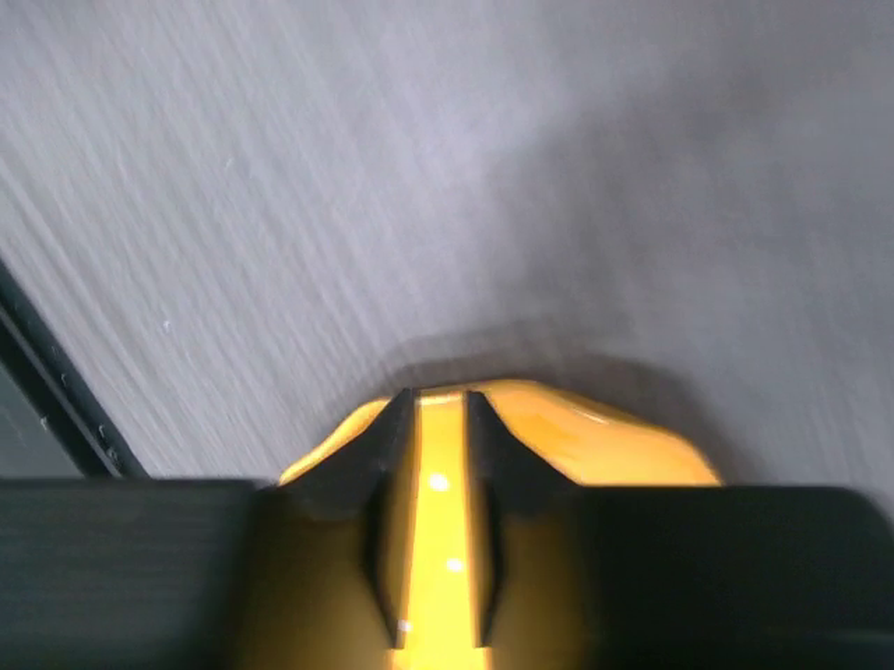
- Estimate how far from the lens the plate at 442,531 is. Measure in meters. Just the number.
= 0.220
